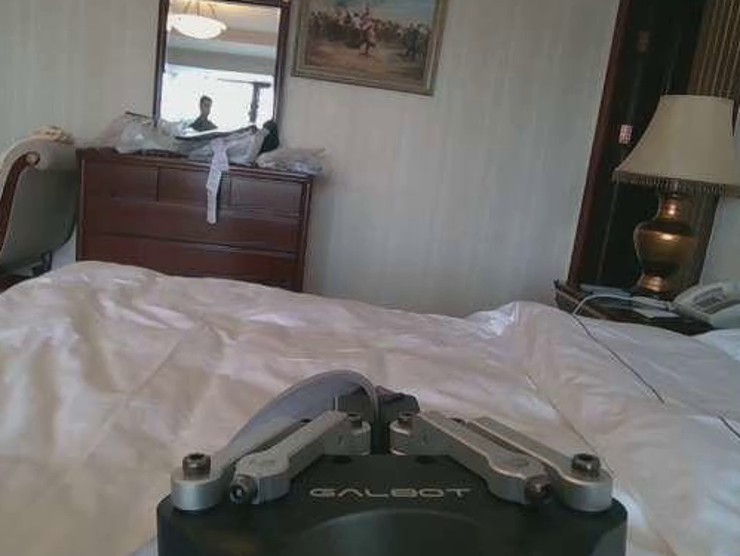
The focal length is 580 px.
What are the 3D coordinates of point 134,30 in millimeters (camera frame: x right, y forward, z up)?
(-1311, 3136, 1380)

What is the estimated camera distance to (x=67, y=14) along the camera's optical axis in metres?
3.094

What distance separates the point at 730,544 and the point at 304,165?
2546mm

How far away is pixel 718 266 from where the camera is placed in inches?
88.74

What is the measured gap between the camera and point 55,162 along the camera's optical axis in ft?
8.620

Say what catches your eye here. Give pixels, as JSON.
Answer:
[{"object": "grey fabric", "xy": [306, 401]}]

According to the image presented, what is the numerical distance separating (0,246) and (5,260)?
11.7 centimetres

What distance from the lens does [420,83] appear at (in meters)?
3.300

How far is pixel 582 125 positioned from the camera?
11.219 feet

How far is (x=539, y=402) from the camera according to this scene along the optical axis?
3.225 feet

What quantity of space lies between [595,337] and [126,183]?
2.392 meters

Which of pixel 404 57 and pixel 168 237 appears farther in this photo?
pixel 404 57

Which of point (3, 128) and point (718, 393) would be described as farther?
point (3, 128)

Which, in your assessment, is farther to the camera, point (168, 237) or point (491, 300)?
point (491, 300)

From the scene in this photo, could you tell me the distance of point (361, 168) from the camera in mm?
3380

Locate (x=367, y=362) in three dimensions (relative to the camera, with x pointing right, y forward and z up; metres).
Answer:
(-0.006, 1.057, -0.152)

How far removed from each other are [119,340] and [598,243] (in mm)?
3022

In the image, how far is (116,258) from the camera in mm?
2892
